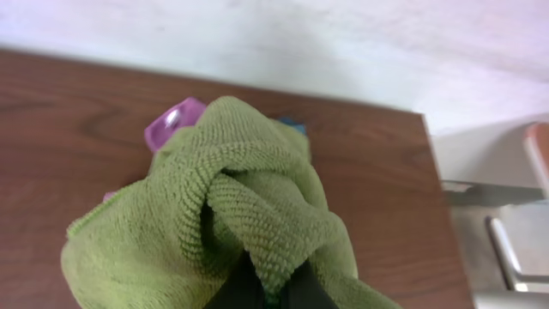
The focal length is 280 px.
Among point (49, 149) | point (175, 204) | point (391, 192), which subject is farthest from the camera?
point (391, 192)

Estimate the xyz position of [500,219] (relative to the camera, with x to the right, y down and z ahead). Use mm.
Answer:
(1215, 351, 1465)

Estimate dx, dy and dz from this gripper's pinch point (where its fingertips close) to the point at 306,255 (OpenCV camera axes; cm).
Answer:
(0.9, -0.9, -2.4)

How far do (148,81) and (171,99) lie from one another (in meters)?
0.040

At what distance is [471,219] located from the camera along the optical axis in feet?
4.869

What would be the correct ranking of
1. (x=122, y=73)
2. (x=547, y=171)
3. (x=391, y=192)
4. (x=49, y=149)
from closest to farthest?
(x=49, y=149)
(x=122, y=73)
(x=391, y=192)
(x=547, y=171)

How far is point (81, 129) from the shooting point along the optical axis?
33.5cm

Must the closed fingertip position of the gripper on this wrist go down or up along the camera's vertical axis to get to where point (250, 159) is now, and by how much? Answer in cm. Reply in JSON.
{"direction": "up", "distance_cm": 3.3}

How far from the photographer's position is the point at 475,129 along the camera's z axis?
648 millimetres

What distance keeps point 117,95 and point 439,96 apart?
1.789 feet

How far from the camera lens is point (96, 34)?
0.354m

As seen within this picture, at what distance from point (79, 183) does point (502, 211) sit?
1.860 metres

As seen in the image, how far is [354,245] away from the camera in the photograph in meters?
0.389

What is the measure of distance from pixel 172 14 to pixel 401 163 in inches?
16.25

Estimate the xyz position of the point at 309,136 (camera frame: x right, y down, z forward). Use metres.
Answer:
(0.058, -0.026, 0.434)

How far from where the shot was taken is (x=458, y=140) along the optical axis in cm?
69.8

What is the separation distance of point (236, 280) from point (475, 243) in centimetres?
178.7

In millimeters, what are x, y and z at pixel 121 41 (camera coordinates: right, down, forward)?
(-200, -149, 367)

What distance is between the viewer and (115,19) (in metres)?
0.337

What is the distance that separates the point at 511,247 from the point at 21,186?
189.5cm

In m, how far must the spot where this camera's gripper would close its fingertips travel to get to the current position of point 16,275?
0.314

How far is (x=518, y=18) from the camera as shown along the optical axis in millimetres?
366

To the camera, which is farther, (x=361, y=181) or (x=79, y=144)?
(x=361, y=181)

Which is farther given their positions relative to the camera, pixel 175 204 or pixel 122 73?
pixel 122 73

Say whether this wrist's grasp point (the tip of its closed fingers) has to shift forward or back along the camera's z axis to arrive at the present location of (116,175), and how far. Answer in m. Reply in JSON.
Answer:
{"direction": "forward", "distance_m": 0.233}

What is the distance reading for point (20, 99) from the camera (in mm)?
326
